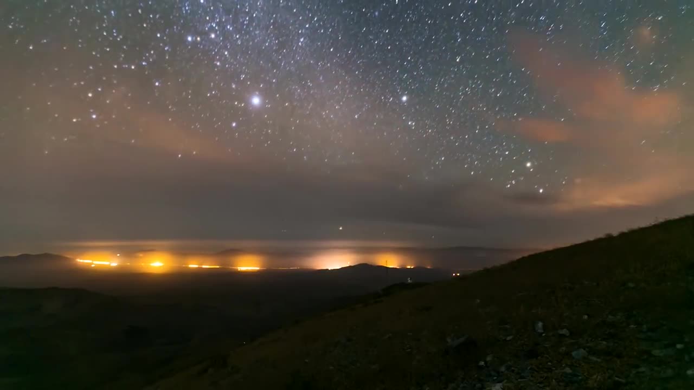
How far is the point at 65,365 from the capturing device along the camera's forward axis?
4894cm

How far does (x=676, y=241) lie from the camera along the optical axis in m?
16.8

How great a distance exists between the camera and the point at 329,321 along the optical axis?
1042 inches

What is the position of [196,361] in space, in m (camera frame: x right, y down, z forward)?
(-15.66, 17.29, 37.81)

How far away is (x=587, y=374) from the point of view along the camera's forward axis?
761 cm

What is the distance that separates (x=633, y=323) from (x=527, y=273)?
36.8 feet

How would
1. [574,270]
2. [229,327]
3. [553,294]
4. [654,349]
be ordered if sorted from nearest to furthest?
[654,349] < [553,294] < [574,270] < [229,327]

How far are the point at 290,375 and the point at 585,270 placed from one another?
1404cm

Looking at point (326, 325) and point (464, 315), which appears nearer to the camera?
point (464, 315)

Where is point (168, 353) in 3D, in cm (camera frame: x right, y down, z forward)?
(-2613, 2327, 5350)

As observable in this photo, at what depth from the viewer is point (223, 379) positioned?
18.6 m

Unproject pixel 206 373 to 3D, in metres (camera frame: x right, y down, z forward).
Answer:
(-8.73, 11.13, 22.72)

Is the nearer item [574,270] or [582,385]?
[582,385]

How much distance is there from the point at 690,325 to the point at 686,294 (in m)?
2.23

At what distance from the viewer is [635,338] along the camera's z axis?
8.78m

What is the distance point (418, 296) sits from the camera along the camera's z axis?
24859mm

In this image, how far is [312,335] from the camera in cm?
2197

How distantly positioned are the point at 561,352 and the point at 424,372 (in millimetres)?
3446

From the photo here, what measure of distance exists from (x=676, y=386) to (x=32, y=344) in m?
77.5

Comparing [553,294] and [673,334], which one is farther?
[553,294]

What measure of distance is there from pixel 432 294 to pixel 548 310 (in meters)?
11.8

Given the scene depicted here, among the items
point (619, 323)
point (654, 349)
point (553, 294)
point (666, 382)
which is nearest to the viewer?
point (666, 382)

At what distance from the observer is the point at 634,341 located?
28.3ft
